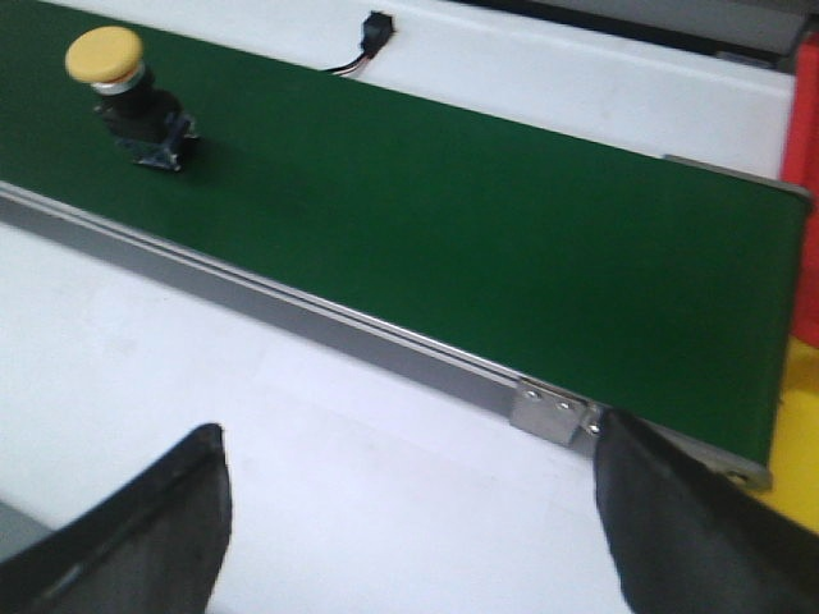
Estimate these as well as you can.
[INFO] nearest fingertip candidate the red strip seen at [806, 115] vs the yellow strip seen at [801, 447]: the yellow strip
